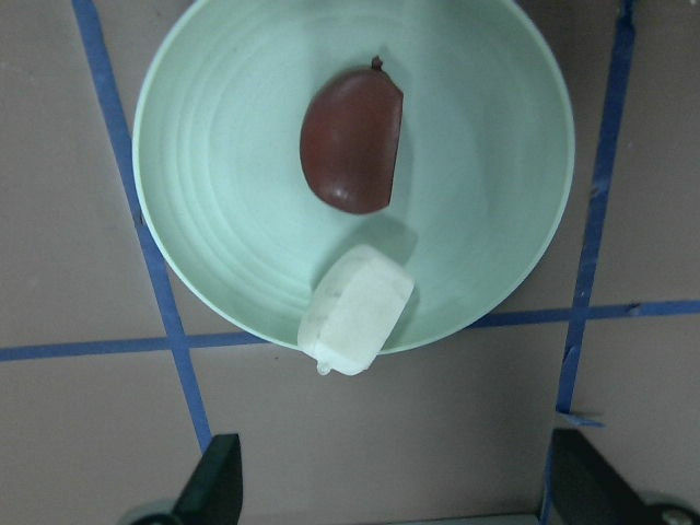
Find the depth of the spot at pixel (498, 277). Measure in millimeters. 263 millimeters.
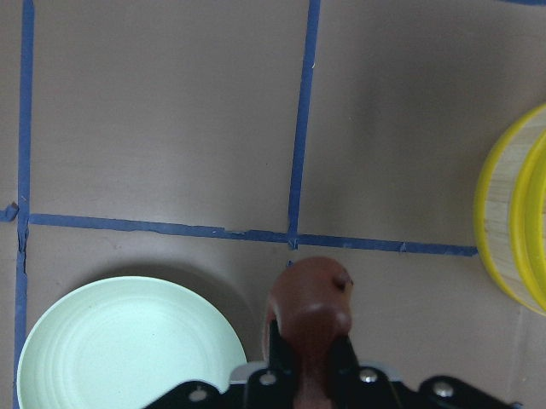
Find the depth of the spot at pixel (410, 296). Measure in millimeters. 383 millimeters.
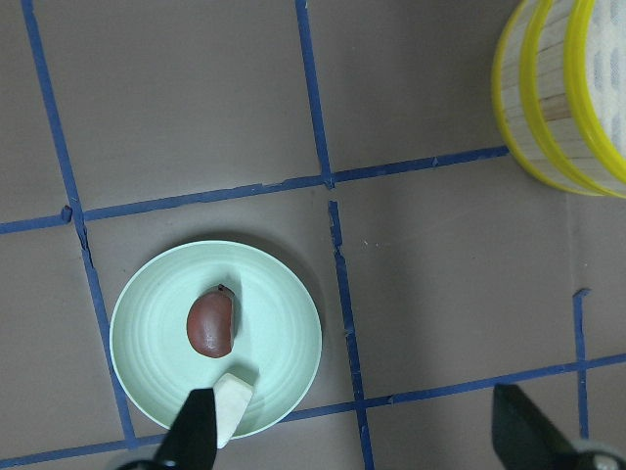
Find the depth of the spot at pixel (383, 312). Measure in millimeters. 466 millimeters.
